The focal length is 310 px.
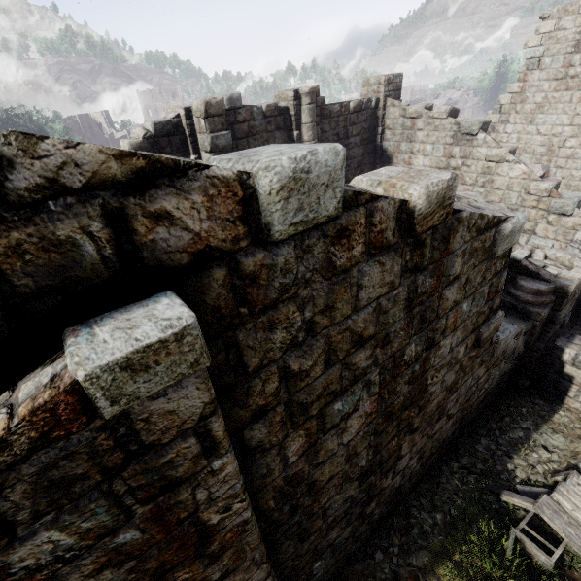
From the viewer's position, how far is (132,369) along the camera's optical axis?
1.17 metres

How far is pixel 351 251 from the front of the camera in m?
2.37

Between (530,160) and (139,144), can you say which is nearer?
(139,144)

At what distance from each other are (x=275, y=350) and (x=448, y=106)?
14016mm

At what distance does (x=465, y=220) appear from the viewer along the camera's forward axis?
3375 millimetres

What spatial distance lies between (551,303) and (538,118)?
458 inches

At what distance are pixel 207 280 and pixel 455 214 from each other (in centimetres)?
268

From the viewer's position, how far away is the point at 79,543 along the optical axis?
1.35m

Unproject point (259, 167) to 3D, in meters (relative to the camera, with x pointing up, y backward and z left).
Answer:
(0.63, -1.60, 0.16)

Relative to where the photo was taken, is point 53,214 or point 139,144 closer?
point 53,214

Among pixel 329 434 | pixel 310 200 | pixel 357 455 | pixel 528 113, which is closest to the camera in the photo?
pixel 310 200

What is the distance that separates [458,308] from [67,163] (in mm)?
4455

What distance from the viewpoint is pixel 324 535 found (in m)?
4.49

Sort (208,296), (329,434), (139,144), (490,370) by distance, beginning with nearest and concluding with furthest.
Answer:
(208,296)
(329,434)
(490,370)
(139,144)

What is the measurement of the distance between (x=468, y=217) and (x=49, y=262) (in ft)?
12.0

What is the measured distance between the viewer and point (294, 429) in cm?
286

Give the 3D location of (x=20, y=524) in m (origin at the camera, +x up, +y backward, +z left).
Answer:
(-0.88, -1.15, 1.01)

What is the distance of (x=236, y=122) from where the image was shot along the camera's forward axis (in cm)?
1079

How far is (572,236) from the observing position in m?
10.8

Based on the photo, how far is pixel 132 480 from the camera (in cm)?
140

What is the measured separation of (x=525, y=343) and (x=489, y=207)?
211 inches

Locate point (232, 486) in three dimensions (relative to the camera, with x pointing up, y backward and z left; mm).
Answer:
(-1197, -1897, 355)

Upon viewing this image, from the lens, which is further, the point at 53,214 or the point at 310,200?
the point at 310,200
